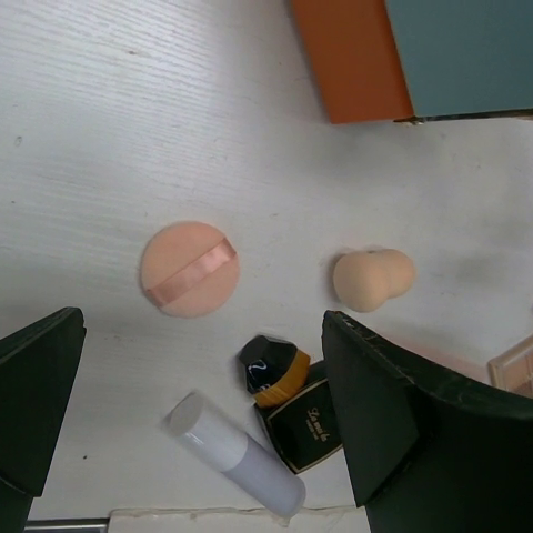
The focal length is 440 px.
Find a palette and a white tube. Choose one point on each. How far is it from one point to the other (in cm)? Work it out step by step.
Palette: at (529, 371), depth ≈ 37.8 cm
White tube: at (198, 424), depth ≈ 27.3 cm
Difference across the image ≈ 28.6 cm
Depth difference = 37.8 - 27.3 = 10.5 cm
Straight-line distance = √(difference across the image² + depth difference²) = √(28.6² + 10.5²) = 30.5 cm
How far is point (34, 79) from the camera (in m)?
0.219
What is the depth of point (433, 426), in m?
0.072
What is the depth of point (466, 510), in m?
0.066
